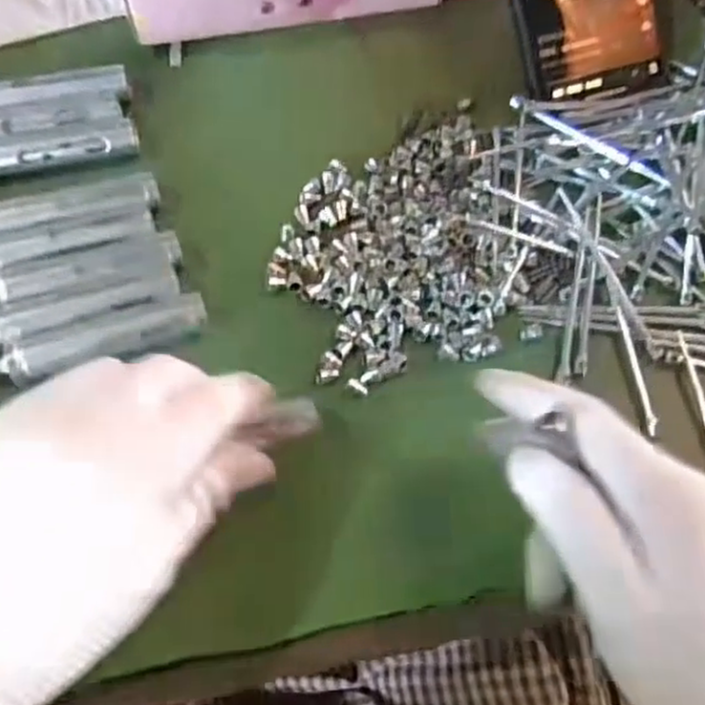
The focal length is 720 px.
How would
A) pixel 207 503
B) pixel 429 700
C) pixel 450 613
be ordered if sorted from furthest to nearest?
pixel 429 700
pixel 450 613
pixel 207 503

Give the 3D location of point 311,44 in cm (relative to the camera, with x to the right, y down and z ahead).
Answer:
(-2.4, -18.0, 41.8)

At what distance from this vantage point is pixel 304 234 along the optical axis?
1.171ft

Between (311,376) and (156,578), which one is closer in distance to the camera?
(156,578)

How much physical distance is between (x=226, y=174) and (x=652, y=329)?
0.766 ft

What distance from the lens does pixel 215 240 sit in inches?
14.65

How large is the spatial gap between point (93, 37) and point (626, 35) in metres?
0.287

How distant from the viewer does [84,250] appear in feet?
1.125

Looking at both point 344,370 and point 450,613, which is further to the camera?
point 344,370

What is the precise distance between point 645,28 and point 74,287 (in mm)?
317

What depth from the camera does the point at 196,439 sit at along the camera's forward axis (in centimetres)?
25.0

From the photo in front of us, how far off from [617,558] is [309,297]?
181 mm

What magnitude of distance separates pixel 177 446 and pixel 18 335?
0.126 metres

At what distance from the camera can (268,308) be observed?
0.349 m

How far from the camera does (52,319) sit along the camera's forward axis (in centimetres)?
33.0

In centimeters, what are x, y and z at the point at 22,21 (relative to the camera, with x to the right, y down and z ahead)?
(-18.8, -18.8, 41.0)

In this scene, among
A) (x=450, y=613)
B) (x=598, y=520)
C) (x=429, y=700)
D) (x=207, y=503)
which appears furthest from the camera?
(x=429, y=700)

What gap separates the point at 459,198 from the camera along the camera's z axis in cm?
36.1

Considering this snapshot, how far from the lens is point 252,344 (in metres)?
0.341

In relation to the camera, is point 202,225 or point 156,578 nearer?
point 156,578

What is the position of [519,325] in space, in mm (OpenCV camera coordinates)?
(78, -13, 338)

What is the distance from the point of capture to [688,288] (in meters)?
0.343

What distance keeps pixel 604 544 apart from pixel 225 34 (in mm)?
333
